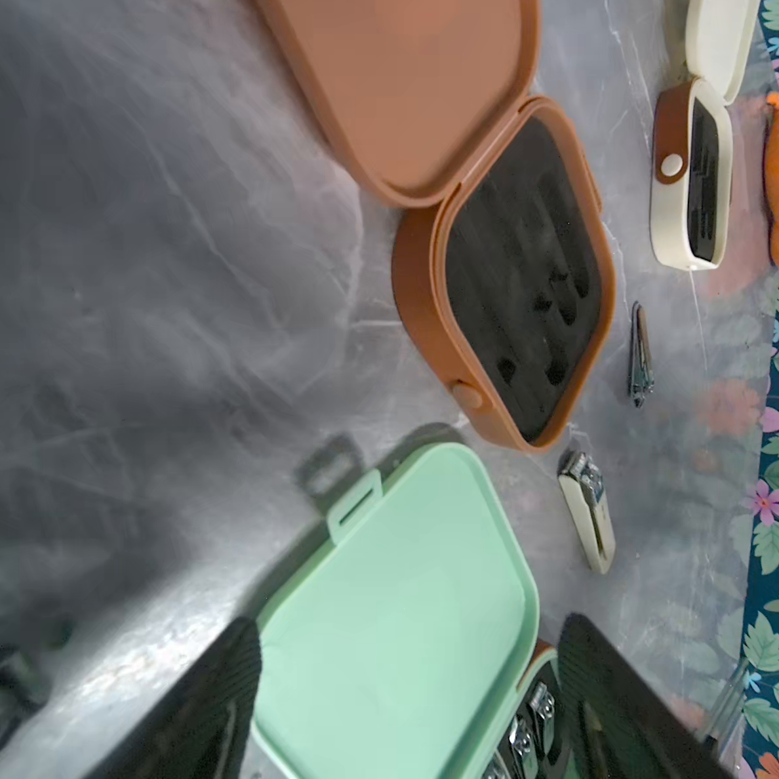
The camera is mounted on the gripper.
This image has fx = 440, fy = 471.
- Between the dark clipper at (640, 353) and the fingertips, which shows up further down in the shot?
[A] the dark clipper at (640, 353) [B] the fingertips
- B
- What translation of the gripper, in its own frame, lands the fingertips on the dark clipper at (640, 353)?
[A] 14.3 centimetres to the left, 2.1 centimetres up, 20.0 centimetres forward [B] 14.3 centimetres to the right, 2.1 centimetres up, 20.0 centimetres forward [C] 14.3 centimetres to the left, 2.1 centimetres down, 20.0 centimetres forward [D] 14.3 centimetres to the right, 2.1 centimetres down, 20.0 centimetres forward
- D
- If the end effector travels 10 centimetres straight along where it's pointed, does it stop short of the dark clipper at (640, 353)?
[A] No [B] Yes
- B
